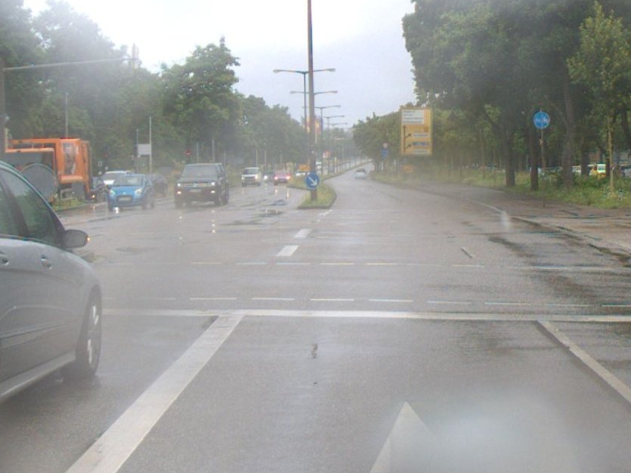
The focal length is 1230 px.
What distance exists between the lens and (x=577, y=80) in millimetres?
46588

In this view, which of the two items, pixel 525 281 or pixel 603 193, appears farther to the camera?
pixel 603 193

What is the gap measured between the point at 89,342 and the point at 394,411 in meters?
2.41

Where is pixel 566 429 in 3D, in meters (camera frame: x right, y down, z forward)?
(1.51, 1.11, 7.34)

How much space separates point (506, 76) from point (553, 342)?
43607 millimetres

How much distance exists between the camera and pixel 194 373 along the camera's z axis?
9397 millimetres

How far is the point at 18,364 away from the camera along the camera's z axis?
724 cm

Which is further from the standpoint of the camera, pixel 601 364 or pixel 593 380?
pixel 601 364

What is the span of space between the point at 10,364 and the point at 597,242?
1913cm

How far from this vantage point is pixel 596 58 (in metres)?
45.0

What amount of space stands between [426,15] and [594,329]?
62.5 m

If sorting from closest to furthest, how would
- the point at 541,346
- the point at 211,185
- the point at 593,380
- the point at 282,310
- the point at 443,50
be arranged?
the point at 593,380, the point at 541,346, the point at 282,310, the point at 211,185, the point at 443,50

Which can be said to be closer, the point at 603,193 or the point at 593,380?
the point at 593,380

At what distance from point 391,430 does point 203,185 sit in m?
45.9

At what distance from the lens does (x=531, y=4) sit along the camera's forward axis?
51670mm

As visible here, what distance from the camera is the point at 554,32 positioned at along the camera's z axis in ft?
166

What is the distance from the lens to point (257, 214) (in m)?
47.4

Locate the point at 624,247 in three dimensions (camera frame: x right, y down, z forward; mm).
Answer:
(5995, 199, 23477)

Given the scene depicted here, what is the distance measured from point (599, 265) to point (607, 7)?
33718mm

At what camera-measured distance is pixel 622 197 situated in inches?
1717

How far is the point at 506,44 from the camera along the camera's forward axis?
53262 millimetres

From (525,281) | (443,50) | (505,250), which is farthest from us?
(443,50)

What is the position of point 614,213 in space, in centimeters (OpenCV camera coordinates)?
(990, -71, 3998)
